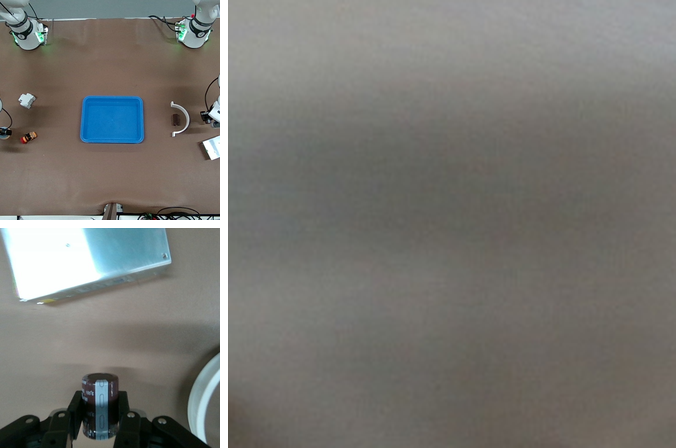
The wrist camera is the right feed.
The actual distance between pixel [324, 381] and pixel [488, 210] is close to 4.9 centimeters.
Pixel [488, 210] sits 17.6 centimeters from the camera.
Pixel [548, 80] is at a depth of 17.0 centimeters.
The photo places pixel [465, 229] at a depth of 17.7 centimeters.
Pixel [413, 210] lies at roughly 17.9 centimeters from the camera.
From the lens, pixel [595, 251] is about 17.2 centimeters away.
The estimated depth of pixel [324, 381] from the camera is 18.8 centimeters.
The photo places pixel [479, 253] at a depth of 17.7 centimeters.
